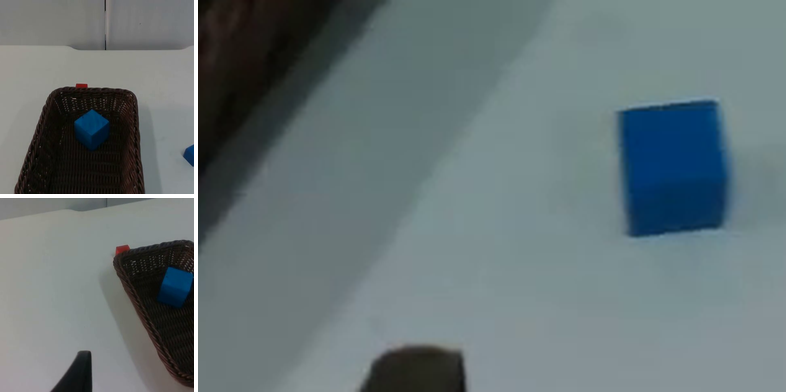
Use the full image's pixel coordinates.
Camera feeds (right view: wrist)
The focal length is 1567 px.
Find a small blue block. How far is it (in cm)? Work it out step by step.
Position in the image: (674, 163)
Edge pixels: (668, 103), (681, 231)
Size in pixels = √((681 - 668)² + (231 - 103)²) = 129 px
Physical size ≈ 3.7 cm
Depth = focal length · physical size / size in pixels = 1567 · 3.7 / 129 = 44.9 cm
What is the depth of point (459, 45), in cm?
51.1
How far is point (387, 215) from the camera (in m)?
0.469
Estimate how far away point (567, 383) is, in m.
0.427
